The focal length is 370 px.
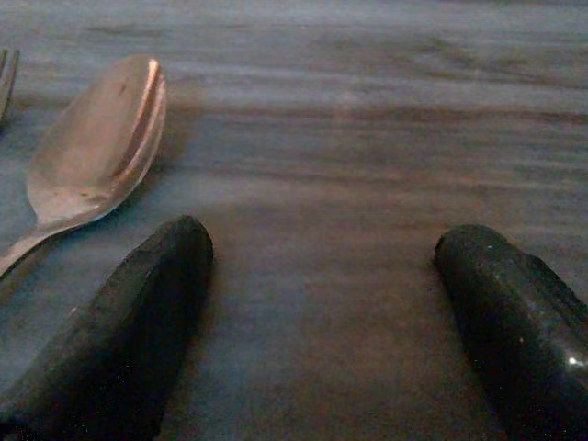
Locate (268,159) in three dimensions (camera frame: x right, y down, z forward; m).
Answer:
(-0.009, -0.019, 0.126)

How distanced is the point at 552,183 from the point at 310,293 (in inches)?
3.53

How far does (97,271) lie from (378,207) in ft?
0.261

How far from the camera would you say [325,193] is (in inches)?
4.58

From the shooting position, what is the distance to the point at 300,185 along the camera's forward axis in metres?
0.119

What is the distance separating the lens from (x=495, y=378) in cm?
7.0

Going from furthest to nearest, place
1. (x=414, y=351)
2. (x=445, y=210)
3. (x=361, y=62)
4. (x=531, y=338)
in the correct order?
(x=361, y=62), (x=445, y=210), (x=414, y=351), (x=531, y=338)

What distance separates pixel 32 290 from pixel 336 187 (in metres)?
0.086

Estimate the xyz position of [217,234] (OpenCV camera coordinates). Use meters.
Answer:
(-0.022, 0.006, 0.105)

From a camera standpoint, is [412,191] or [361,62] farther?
[361,62]

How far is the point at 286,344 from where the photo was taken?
8.5cm

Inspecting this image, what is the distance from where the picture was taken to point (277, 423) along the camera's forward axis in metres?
0.074

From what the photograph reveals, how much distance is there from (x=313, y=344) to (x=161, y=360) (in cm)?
3.3

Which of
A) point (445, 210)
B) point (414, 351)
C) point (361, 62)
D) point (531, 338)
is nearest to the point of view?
point (531, 338)

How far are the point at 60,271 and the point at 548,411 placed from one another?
0.351 feet

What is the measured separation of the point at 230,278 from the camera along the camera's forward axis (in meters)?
0.096

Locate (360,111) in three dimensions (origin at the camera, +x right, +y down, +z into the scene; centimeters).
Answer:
(2.6, -4.0, 14.5)

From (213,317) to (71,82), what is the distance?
0.128 m

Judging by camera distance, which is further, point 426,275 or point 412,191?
point 412,191

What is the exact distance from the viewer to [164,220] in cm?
10.7

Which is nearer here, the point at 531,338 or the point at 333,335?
the point at 531,338

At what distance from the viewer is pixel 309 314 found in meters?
0.090

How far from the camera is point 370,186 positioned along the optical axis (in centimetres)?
11.9
